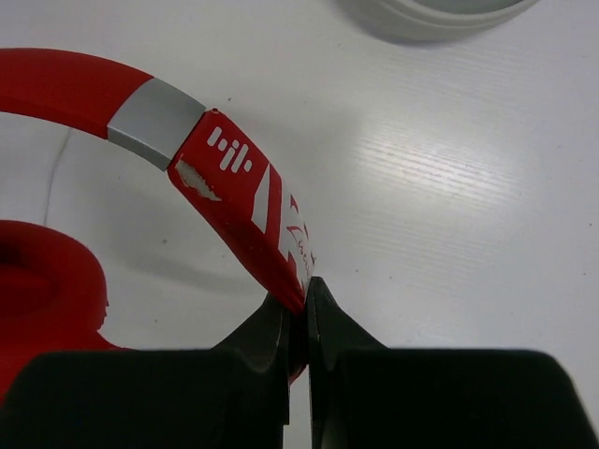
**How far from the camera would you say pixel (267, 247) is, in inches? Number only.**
3.9

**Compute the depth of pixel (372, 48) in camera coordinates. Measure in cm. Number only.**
29.2

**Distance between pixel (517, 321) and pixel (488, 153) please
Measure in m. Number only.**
0.154

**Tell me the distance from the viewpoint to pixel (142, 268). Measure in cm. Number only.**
35.3

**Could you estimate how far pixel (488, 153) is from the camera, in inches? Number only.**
11.8

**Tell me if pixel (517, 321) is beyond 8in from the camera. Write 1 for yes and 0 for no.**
1

